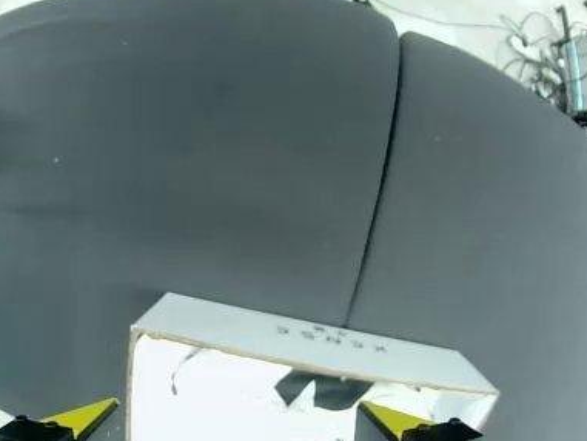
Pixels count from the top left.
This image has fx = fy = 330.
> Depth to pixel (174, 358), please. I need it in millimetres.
247mm.
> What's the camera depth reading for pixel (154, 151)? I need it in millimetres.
328mm.
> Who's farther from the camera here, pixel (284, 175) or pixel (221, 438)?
Pixel (284, 175).
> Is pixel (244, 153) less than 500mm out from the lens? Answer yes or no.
Yes.
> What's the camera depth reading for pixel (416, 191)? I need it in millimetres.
347mm.
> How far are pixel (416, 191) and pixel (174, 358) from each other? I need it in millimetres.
301mm.
